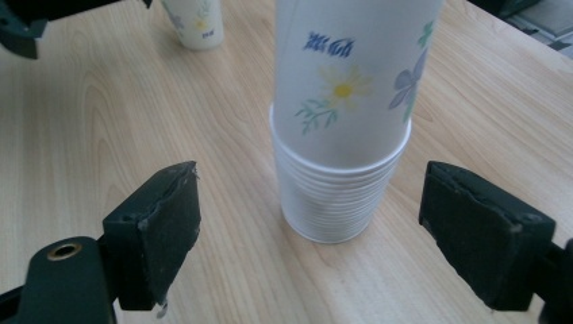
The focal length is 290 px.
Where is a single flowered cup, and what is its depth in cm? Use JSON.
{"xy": [196, 23], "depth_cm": 32.2}
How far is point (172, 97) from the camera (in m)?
0.312
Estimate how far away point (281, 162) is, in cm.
15.7
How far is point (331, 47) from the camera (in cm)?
9.5
